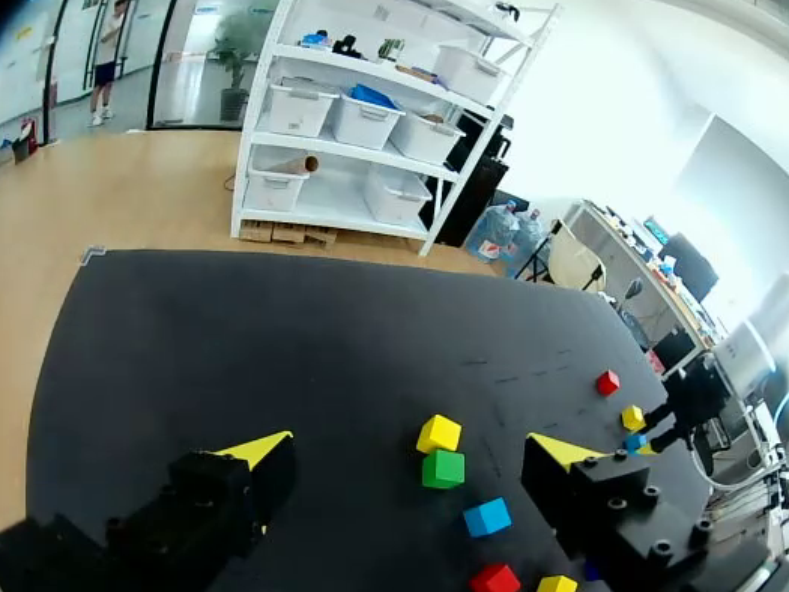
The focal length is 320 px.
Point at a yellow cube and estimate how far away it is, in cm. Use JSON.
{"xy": [439, 434], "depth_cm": 28.7}
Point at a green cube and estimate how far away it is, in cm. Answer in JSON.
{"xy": [442, 472], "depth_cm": 26.1}
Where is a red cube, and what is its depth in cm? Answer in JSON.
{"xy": [495, 585], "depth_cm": 19.7}
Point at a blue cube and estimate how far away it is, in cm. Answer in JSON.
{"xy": [486, 519], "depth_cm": 24.1}
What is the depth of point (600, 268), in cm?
142.2
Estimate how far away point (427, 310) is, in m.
0.446
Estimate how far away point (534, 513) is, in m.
0.291
